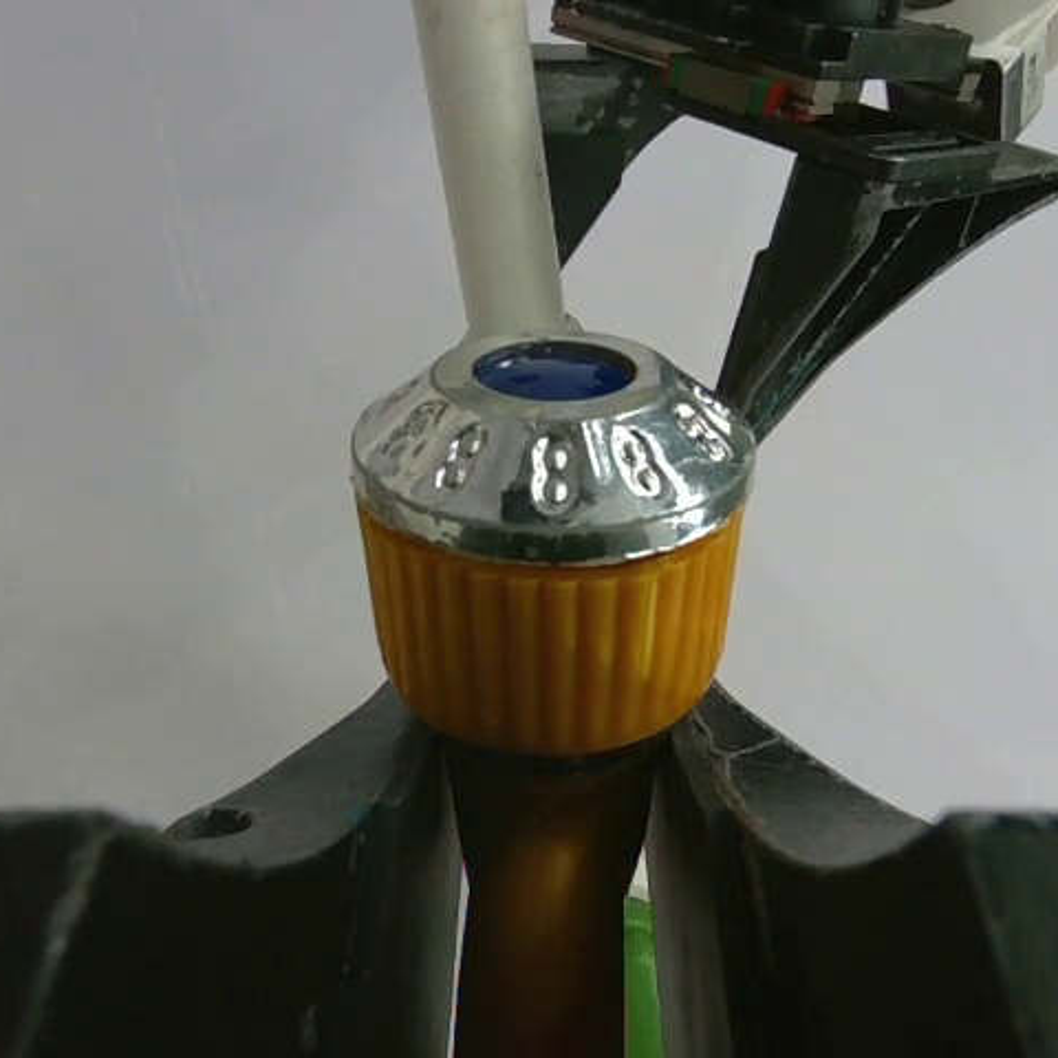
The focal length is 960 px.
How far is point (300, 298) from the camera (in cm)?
59.6
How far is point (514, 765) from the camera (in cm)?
9.7
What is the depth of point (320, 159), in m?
0.588
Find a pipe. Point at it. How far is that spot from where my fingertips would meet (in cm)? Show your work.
Where the fingertips would meet: at (553, 640), depth: about 15.0 cm
Pipe: at (468, 78), depth: about 21.0 cm
Forward = object depth - fingertip depth = 21.0 - 15.0 = 6.0 cm
Right of the fingertips: about -2.0 cm
Down from the fingertips: about -11.7 cm
Distance = sqrt(forward^2 + right^2 + down^2) = sqrt(6.0^2 + (-2.0)^2 + (-11.7)^2) = 13.3 cm
